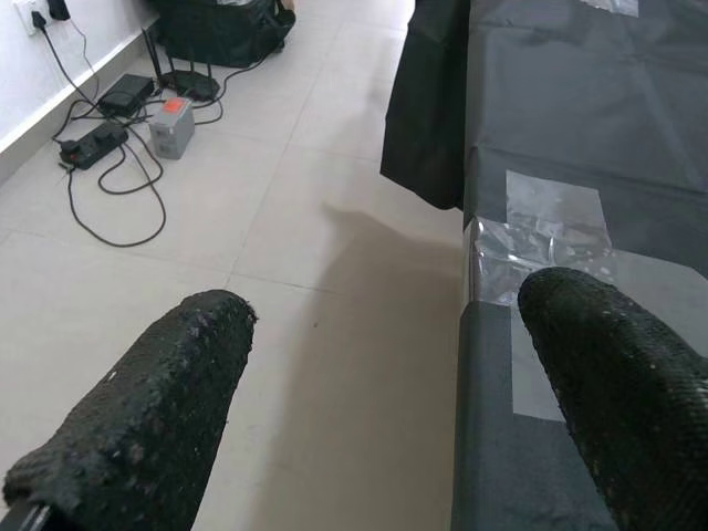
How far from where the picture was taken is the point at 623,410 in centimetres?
6.8

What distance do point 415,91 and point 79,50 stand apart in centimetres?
110.5

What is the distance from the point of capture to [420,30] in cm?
78.2

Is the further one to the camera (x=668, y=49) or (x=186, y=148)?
(x=186, y=148)

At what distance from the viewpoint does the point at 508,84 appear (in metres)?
0.39

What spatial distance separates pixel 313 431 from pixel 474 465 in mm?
703

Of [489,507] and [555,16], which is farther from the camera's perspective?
[555,16]

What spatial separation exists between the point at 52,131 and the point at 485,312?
1.46m

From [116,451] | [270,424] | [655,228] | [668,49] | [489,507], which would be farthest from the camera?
[270,424]

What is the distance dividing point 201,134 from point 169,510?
1426 mm

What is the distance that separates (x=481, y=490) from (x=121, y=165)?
130.5cm

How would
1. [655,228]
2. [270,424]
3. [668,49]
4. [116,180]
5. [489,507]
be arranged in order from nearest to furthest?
[489,507] → [655,228] → [668,49] → [270,424] → [116,180]

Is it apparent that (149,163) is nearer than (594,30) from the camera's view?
No

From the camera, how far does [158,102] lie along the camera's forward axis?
4.672 feet

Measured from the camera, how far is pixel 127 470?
5.6 cm

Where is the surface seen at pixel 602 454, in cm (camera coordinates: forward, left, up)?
(7.3, -4.0, -3.1)

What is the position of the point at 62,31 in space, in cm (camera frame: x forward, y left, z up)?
(126.9, 81.7, 64.8)

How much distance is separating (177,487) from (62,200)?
1289 millimetres

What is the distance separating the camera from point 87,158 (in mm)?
1215

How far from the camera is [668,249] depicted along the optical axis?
0.28 m

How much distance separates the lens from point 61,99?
131.0 cm

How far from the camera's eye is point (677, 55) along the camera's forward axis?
44.5 centimetres

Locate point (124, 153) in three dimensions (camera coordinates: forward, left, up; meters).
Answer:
(1.267, 0.645, 0.308)
